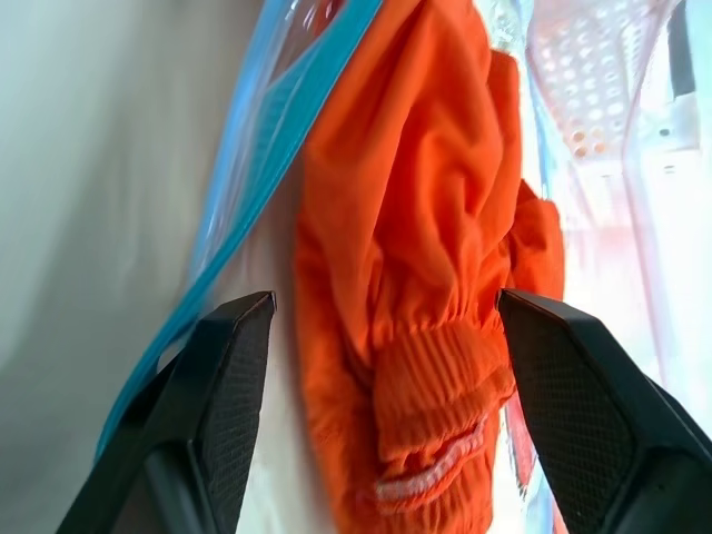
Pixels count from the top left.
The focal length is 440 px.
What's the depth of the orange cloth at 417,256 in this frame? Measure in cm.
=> 11.4cm
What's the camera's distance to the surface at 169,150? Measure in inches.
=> 4.0in
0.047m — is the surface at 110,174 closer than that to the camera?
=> no
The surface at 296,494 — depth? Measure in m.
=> 0.116m
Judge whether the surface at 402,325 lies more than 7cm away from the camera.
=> yes
